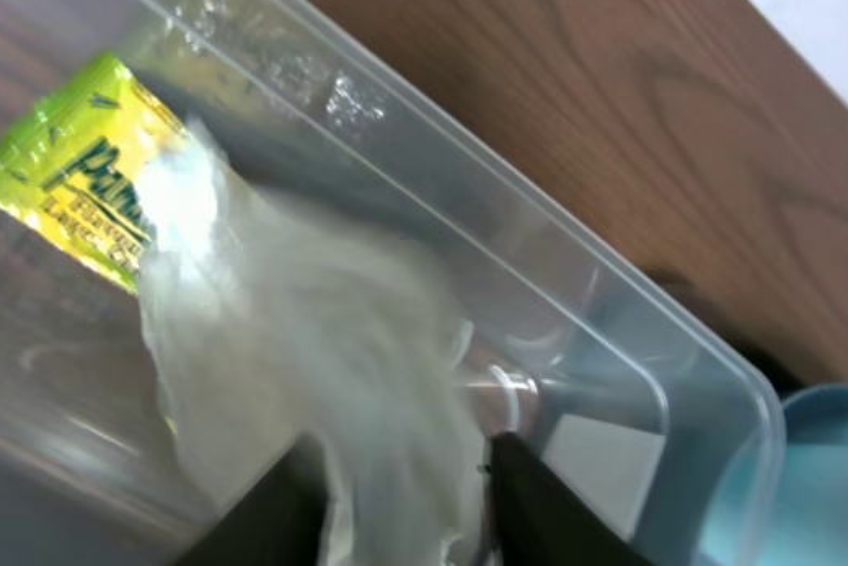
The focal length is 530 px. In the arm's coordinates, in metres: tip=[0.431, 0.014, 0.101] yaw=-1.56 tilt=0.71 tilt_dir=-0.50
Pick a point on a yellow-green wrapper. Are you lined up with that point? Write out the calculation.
Yellow-green wrapper: pixel (57, 173)
Spot straight below the gripper: (285, 405)
Gap right in the image ≈ -0.075 m
Gap up in the image ≈ 0.071 m
Image right, in the arm's axes = (cos(yaw), sin(yaw)) = (cos(-1.56), sin(-1.56)) = (0.011, -1.000)
Image up, in the arm's axes = (-sin(yaw), cos(yaw)) = (1.000, 0.011)
Move = gap right × image right + gap up × image up = -0.075 × (0.011, -1.000) + 0.071 × (1.000, 0.011) = (0.070, 0.076) m
Goal = tip + move = (0.431, 0.014) + (0.070, 0.076) = (0.501, 0.090) m
Length of the move = √(0.070² + 0.076²) = 0.103 m
Lined up (within 0.02 m)? 0.103 ≥ 0.02, so no
